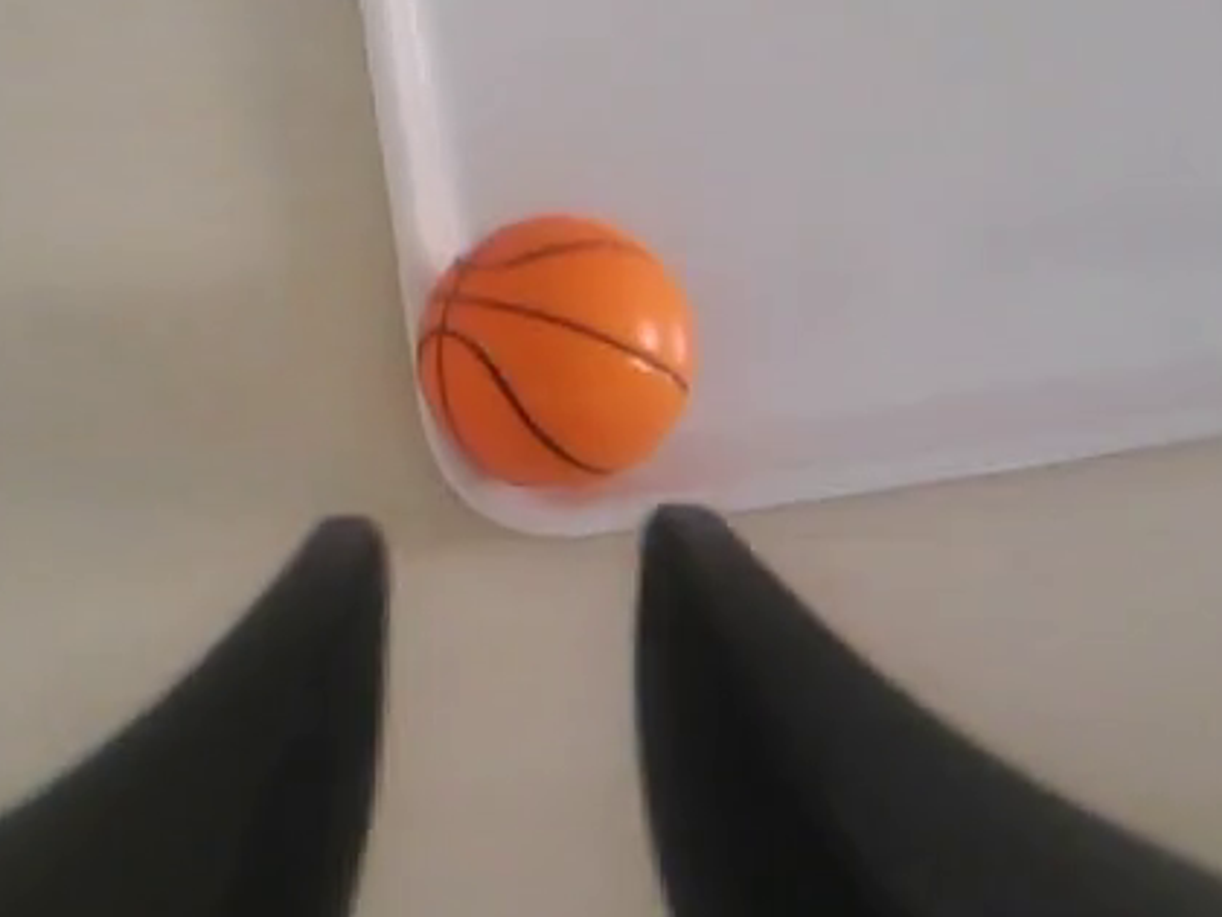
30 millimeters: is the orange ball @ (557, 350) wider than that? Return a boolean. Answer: True
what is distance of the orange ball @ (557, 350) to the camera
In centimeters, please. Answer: 28.1
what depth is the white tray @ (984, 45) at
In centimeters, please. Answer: 37.0
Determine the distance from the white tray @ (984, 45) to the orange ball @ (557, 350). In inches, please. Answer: 6.4
